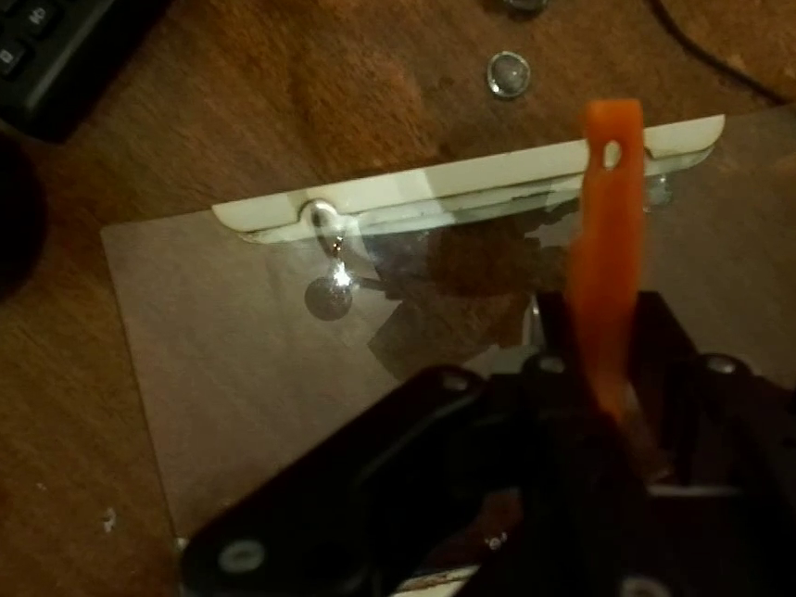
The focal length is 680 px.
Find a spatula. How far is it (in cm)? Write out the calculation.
Pixel: (613, 207)
Endpoints: (568, 258), (641, 264)
Size in pixels = √((641 − 568)² + (264 − 258)²) = 73 px
Real size ≈ 1.6 cm
Depth = focal length × real size / size in pixels = 680 × 1.6 / 73 = 14.9 cm
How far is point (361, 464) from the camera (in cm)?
9.8
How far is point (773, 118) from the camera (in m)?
0.289
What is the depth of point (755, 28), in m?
0.299
